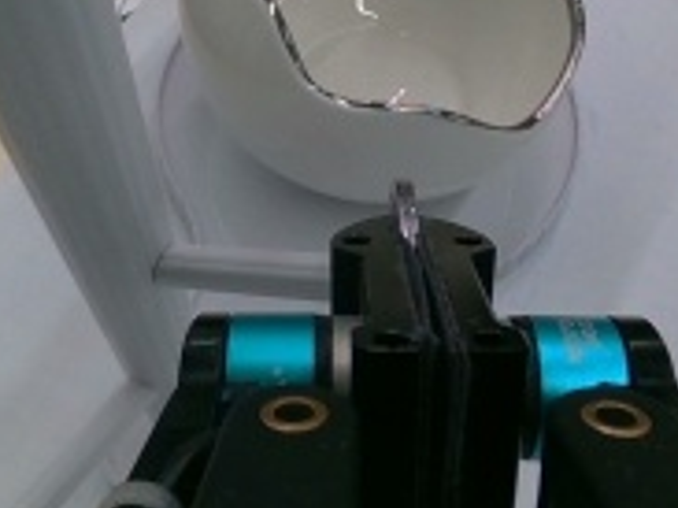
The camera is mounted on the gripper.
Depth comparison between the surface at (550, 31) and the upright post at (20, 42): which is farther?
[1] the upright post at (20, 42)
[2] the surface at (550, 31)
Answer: [2] the surface at (550, 31)
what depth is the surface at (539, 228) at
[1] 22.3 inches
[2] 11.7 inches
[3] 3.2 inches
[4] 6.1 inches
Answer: [2] 11.7 inches
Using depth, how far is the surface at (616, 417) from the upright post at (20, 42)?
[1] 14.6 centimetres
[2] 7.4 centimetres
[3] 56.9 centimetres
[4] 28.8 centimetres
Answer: [2] 7.4 centimetres
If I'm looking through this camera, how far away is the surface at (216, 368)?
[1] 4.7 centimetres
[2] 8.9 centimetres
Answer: [2] 8.9 centimetres
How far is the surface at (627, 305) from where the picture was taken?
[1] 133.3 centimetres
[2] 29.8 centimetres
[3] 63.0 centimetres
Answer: [2] 29.8 centimetres
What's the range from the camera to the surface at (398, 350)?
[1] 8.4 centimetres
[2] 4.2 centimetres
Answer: [1] 8.4 centimetres
